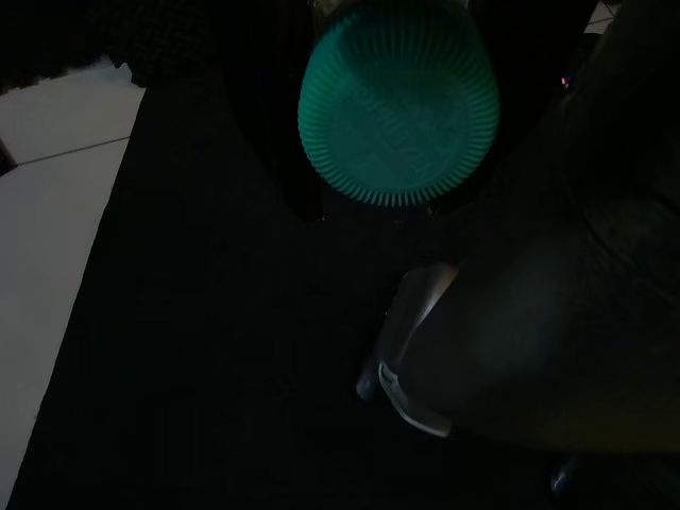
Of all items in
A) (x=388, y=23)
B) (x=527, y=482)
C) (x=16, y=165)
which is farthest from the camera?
(x=16, y=165)

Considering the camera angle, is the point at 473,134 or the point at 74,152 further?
the point at 74,152

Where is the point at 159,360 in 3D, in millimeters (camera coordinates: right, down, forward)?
(-241, 131, 561)

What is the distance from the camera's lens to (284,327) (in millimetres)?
570

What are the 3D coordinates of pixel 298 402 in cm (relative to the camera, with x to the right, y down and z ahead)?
(-5.3, 17.7, 53.3)

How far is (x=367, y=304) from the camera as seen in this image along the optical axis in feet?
1.907

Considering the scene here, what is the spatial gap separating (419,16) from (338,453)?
1.705 ft

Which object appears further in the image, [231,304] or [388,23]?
[231,304]

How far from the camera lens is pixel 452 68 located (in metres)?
0.063

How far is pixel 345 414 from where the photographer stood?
523mm

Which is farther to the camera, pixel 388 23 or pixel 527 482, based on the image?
pixel 527 482

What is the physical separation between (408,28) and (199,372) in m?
0.558

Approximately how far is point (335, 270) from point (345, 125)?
0.534 meters

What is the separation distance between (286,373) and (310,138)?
1.665ft

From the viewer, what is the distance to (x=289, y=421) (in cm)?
52.4

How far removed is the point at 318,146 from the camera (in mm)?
71

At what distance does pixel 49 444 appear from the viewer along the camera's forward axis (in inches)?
20.70

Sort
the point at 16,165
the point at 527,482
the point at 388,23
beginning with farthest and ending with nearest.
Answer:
the point at 16,165
the point at 527,482
the point at 388,23

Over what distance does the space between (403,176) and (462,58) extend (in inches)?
0.79

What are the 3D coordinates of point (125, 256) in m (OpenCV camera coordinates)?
(-0.318, -0.009, 0.623)

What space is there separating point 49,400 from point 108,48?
57.7 centimetres

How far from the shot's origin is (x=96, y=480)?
51.0 centimetres

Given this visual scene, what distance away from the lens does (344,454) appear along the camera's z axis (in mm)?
506
